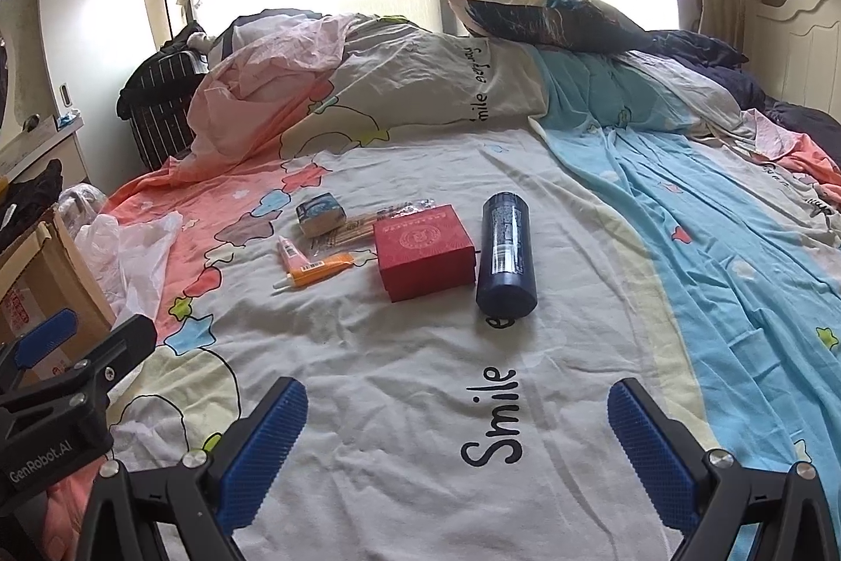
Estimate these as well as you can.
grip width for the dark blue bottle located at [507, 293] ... 3.8 cm.
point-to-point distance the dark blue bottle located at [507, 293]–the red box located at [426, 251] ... 6.6 cm.
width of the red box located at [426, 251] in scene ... 6.9 cm.
